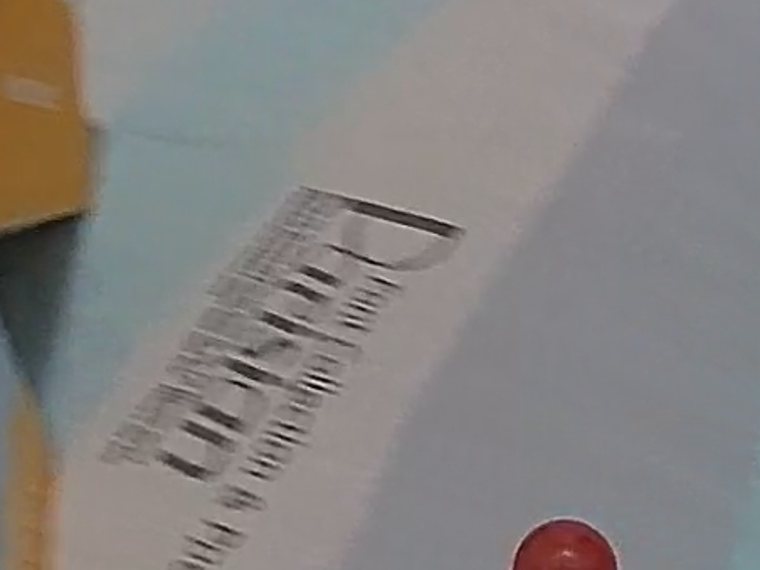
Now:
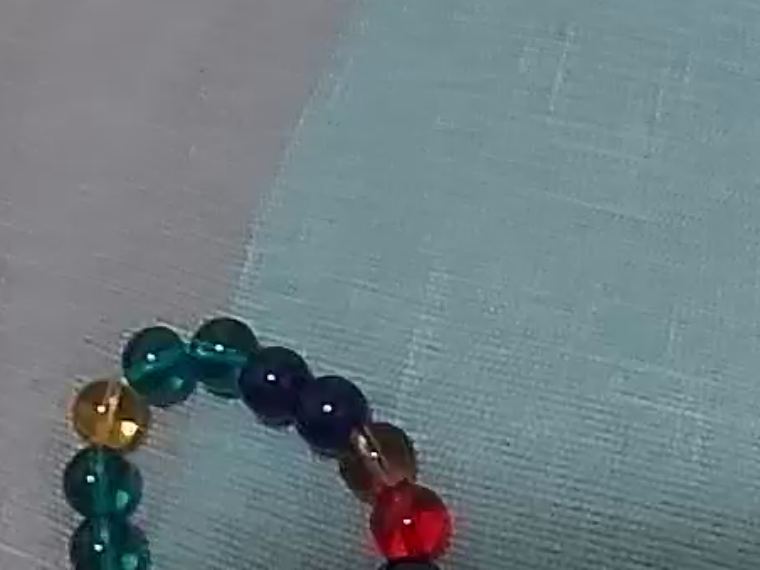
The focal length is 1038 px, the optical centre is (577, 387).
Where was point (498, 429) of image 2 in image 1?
out of view
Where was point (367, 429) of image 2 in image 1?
out of view
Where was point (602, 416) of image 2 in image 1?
out of view
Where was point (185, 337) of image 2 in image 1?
out of view
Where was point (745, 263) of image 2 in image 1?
out of view
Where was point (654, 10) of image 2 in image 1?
out of view
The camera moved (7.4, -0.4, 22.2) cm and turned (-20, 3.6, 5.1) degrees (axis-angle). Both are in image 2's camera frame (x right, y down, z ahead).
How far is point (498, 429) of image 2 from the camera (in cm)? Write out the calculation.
In image 1: out of view, so can't triangulate
Depth by eye ≈ 13.7 cm
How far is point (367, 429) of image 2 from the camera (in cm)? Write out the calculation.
In image 1: out of view, so can't triangulate
Depth by eye ≈ 13.1 cm
